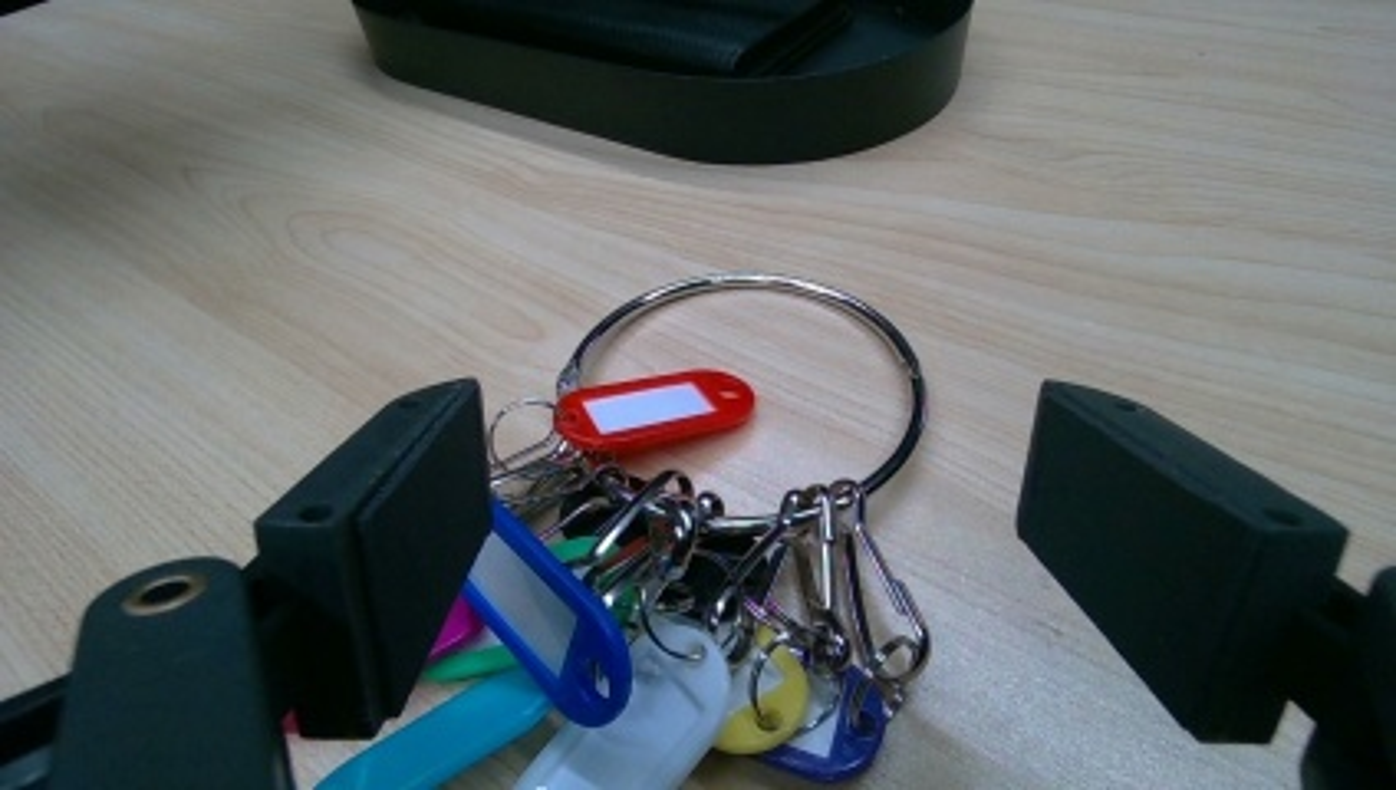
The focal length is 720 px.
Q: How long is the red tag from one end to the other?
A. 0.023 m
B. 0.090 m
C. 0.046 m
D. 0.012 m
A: C.
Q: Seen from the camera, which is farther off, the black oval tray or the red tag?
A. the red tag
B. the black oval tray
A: B.
